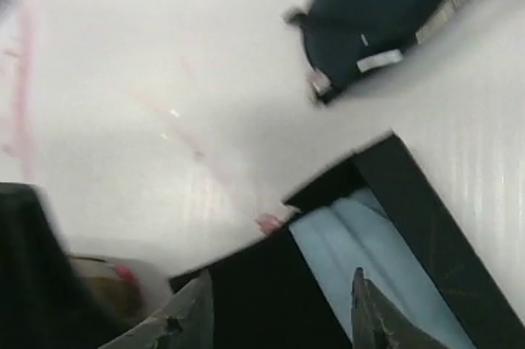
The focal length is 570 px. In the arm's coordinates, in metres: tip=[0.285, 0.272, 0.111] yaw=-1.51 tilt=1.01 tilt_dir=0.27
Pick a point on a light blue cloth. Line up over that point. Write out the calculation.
Light blue cloth: at (344, 237)
Going straight down, the gripper lands at: (349, 289)
Offset right in the picture ~ -0.001 m
Offset up in the picture ~ 0.020 m
Picture right, in the arm's axes = (cos(yaw), sin(yaw)) = (cos(-1.51), sin(-1.51)) = (0.061, -0.998)
Picture up, in the arm's axes = (-sin(yaw), cos(yaw)) = (0.998, 0.061)
Move = offset right * picture right + offset up * picture up = -0.001 * (0.061, -0.998) + 0.020 * (0.998, 0.061) = (0.020, 0.002) m
Target = tip + move = (0.285, 0.272) + (0.020, 0.002) = (0.305, 0.274) m
Distance to move = sqrt(0.020**2 + 0.002**2) = 0.02010 m
Lined up before moving (within 0.02 m)? 0.02010 >= 0.02, so no
